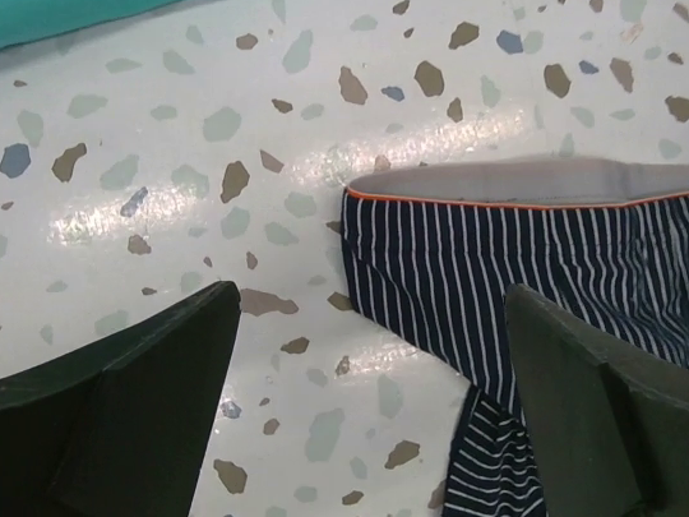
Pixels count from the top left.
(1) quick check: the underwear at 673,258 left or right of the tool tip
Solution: right
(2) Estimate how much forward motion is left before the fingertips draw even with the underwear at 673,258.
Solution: 76 mm
